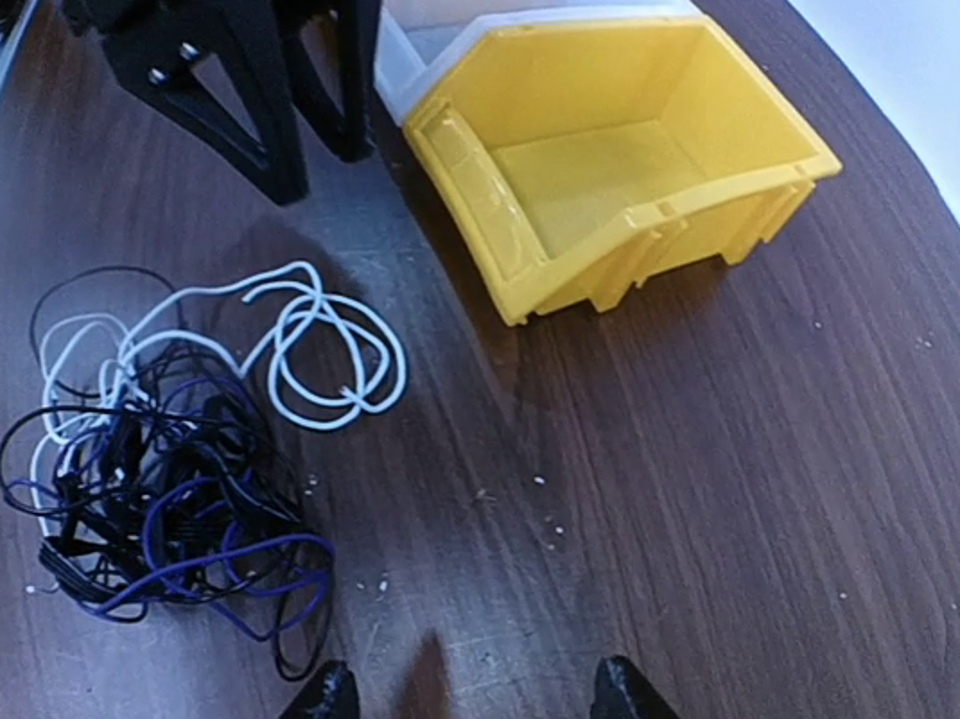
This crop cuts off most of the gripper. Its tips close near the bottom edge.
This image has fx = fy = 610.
| fingers to the bare yellow bin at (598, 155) forward along the approach axis | 28.2 cm |
| sideways and up-down TCP shift to the bare yellow bin | 7.2 cm right, then 6.6 cm up |
